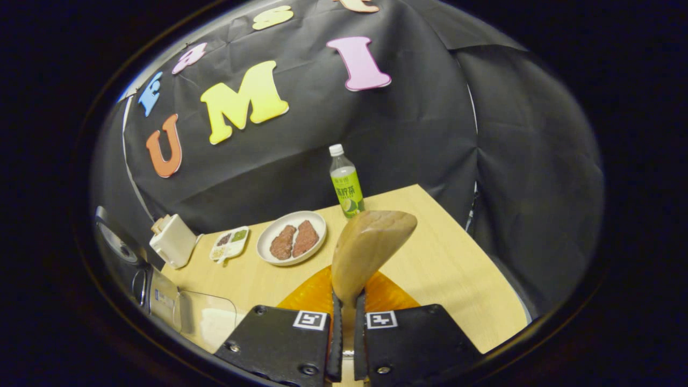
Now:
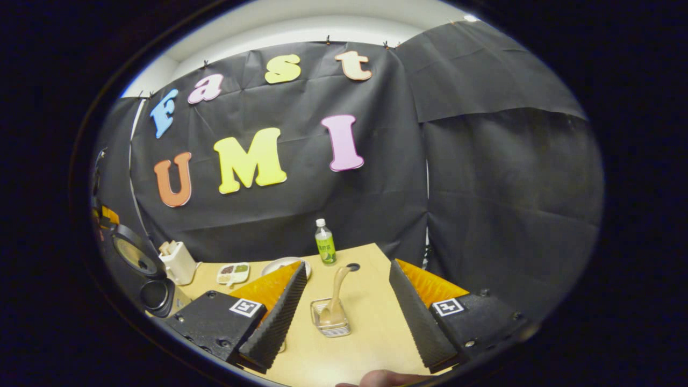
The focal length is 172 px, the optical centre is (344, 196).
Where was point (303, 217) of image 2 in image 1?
[316, 154]
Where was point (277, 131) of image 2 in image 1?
[272, 63]
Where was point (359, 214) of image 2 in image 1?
[393, 148]
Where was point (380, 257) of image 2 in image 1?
[426, 202]
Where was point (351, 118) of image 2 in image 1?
[365, 39]
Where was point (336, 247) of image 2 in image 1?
[364, 192]
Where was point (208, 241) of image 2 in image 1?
[207, 206]
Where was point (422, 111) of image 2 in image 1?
[448, 40]
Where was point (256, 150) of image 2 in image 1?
[247, 87]
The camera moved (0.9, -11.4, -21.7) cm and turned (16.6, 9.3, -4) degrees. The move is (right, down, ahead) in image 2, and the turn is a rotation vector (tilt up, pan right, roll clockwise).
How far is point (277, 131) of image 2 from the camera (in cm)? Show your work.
In image 1: (272, 63)
Lens distortion: too large to triangulate
Depth by eye ≈ 73.1 cm
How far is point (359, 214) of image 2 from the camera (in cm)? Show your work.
In image 1: (393, 148)
Lens distortion: too large to triangulate
Depth by eye ≈ 87.3 cm
